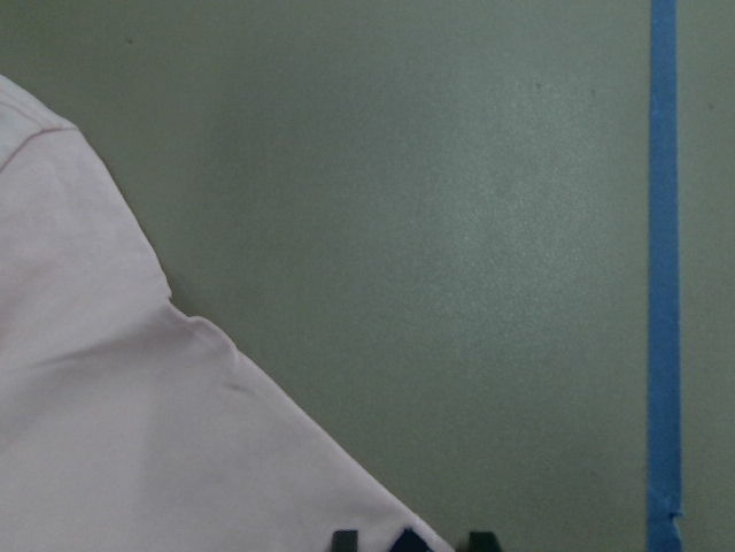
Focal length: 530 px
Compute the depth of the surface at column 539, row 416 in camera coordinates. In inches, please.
6.6in
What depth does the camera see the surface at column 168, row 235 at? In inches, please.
7.6in
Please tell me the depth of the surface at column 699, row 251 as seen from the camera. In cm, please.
18.4cm
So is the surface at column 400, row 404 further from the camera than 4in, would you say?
yes
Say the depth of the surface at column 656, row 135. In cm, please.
20.0cm
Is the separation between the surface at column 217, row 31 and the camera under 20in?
yes
